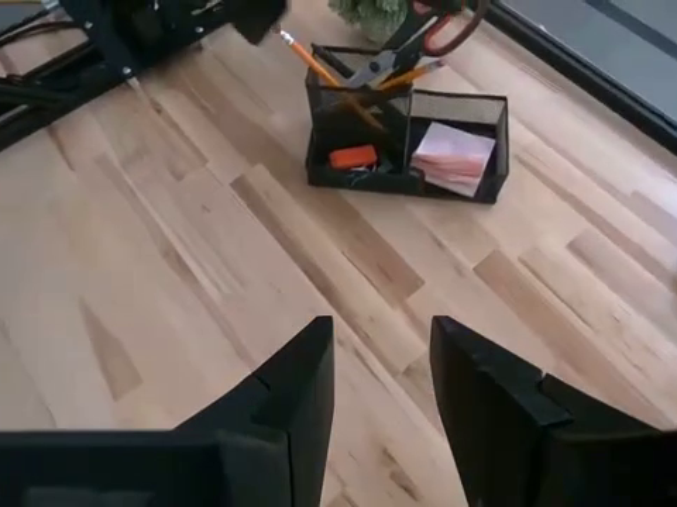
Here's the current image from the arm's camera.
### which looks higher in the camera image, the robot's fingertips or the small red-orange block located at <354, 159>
the small red-orange block located at <354, 159>

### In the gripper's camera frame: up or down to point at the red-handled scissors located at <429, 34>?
up

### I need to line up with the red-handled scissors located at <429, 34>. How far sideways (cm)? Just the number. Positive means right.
6.6

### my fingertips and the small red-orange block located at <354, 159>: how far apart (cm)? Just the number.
40.5

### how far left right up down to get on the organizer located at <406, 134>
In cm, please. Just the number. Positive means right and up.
[5.3, 0.4]

